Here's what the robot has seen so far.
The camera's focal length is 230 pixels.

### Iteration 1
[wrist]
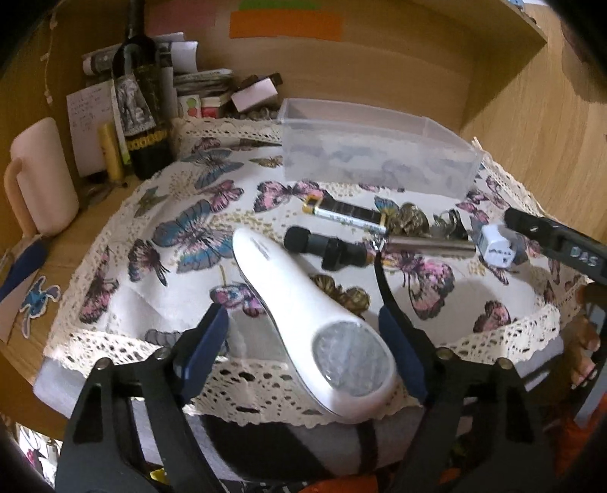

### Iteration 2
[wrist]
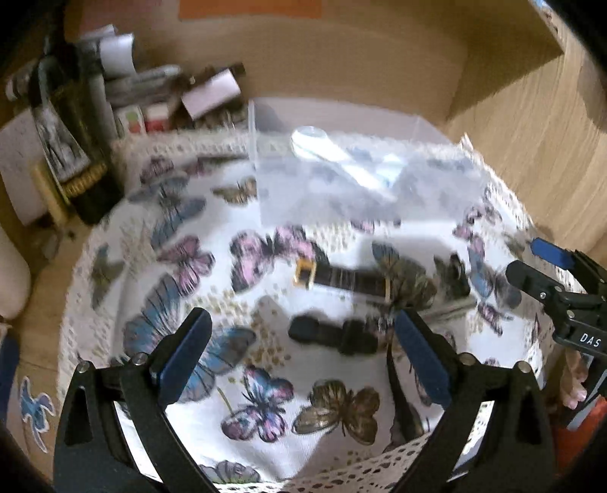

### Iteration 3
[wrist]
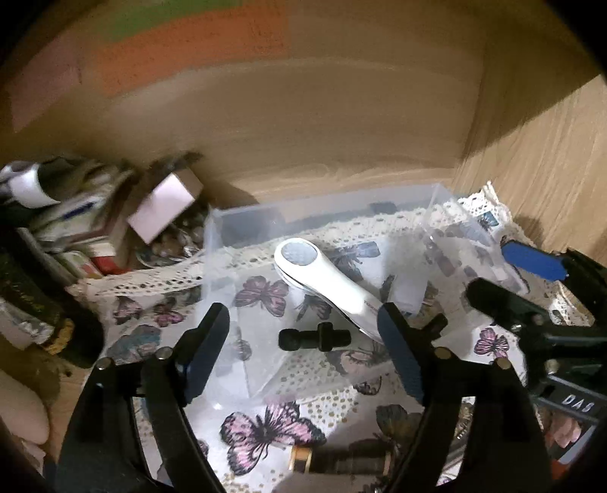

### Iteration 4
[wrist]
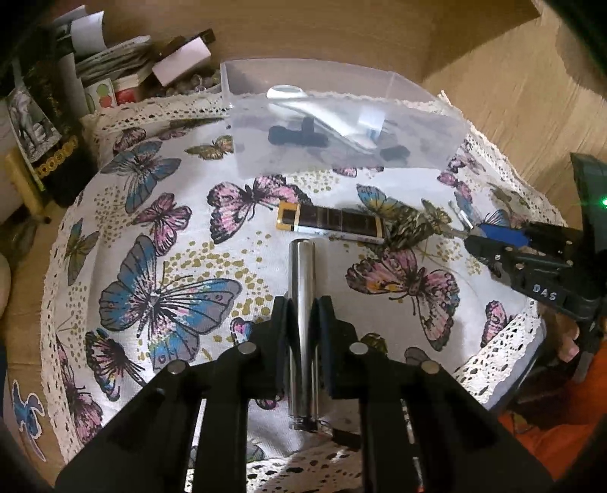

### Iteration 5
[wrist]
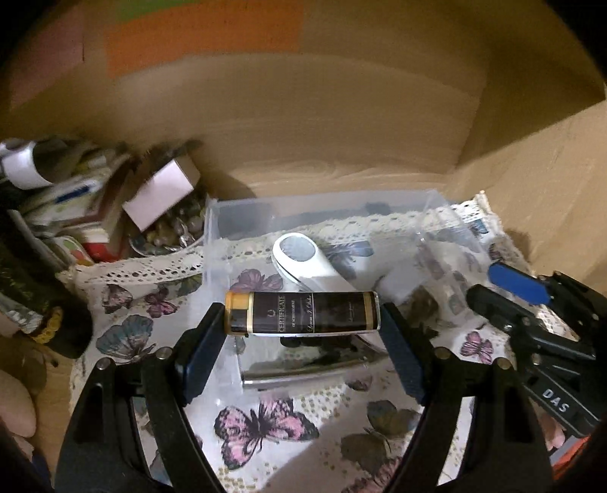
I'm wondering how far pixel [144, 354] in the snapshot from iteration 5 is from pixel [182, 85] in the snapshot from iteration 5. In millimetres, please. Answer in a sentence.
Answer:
In the real scene, pixel [182, 85] in the snapshot from iteration 5 and pixel [144, 354] in the snapshot from iteration 5 are separated by 261 mm, point to point.
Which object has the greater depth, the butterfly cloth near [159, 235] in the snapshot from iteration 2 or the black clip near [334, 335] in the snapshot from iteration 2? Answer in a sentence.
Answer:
As for the butterfly cloth near [159, 235] in the snapshot from iteration 2 and the black clip near [334, 335] in the snapshot from iteration 2, the farther away is the butterfly cloth.
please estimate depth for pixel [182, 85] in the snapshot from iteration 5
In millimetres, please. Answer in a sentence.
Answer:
The depth at pixel [182, 85] in the snapshot from iteration 5 is 171 mm.
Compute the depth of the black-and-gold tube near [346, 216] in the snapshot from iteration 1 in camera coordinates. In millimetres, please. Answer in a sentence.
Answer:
Relative to the camera, the black-and-gold tube near [346, 216] in the snapshot from iteration 1 sits at a depth of 199 mm.
